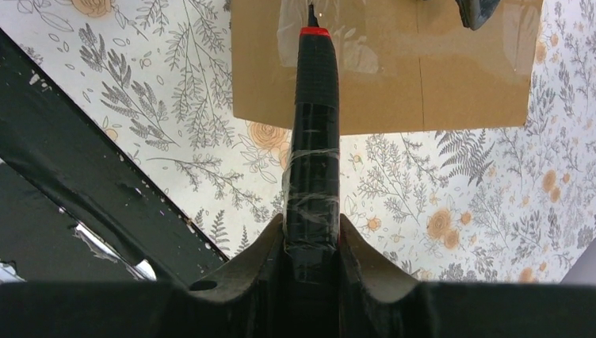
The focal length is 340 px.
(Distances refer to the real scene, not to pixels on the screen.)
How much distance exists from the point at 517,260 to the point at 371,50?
0.571 metres

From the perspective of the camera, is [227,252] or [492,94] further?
[227,252]

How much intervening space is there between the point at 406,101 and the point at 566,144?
54.7 cm

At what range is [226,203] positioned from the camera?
34.2 centimetres

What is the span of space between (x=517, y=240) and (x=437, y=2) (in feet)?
1.718

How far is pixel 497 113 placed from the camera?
249 mm

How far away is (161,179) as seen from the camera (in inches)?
12.30

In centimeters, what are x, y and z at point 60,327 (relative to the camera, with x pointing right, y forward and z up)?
(-2.2, 3.2, -1.5)

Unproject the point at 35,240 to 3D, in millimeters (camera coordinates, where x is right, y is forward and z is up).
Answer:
(-209, 278, -57)

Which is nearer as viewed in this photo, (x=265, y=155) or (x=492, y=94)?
(x=492, y=94)

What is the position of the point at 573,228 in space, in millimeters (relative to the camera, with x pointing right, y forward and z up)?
(548, 649, -119)

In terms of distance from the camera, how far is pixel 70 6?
10.38 inches

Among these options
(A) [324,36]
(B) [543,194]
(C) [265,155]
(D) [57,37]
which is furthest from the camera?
(B) [543,194]

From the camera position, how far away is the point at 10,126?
0.856ft

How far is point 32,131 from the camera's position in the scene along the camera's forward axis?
26.7 cm

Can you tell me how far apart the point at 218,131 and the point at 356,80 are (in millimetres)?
171

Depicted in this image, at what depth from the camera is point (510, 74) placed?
24.8 cm

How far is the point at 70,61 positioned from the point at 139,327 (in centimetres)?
30.2

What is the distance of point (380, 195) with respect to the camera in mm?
423

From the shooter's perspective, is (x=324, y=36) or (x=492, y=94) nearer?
(x=324, y=36)

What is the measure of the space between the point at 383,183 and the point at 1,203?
1.196ft

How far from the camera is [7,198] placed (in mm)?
265

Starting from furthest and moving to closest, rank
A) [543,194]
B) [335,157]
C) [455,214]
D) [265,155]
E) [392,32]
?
[543,194] > [455,214] > [265,155] > [392,32] > [335,157]
